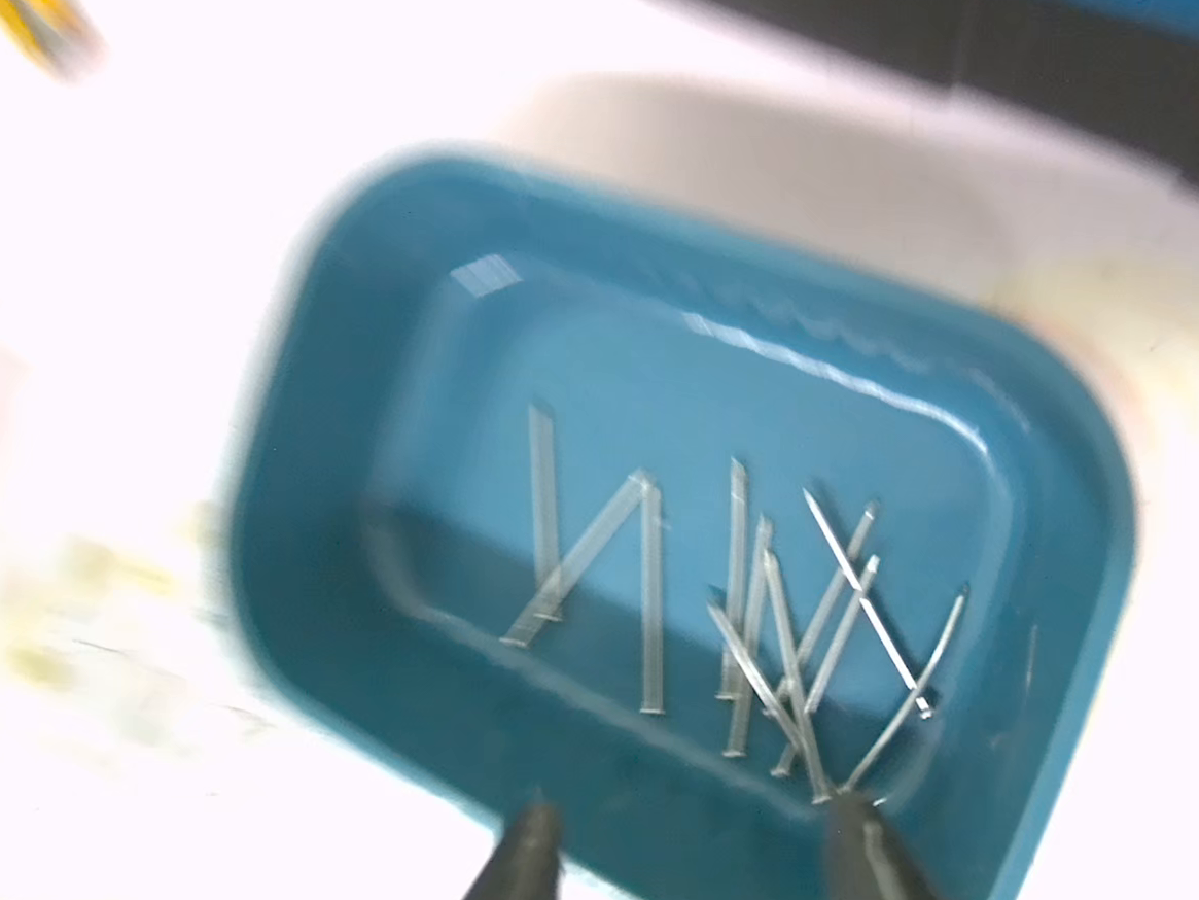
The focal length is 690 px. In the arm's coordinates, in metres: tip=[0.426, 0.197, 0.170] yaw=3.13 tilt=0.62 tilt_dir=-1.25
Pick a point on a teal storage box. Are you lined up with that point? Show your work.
Teal storage box: at (308, 502)
Going straight down, the gripper lands at: (788, 658)
Error right in the picture ≈ -0.163 m
Error up in the picture ≈ 0.048 m
Picture right, in the arm's axes = (cos(yaw), sin(yaw)) = (cos(3.13), sin(3.13)) = (-1.000, 0.012)
Picture up, in the arm's axes = (-sin(yaw), cos(yaw)) = (-0.012, -1.000)
Move = error right × picture right + error up × picture up = -0.163 × (-1.000, 0.012) + 0.048 × (-0.012, -1.000) = (0.162, -0.050) m
Goal = tip + move = (0.426, 0.197) + (0.162, -0.050) = (0.588, 0.147) m
Length of the move = √(0.162² + (-0.050)²) = 0.170 m
Lined up (within 0.02 m)? 0.170 ≥ 0.02, so no
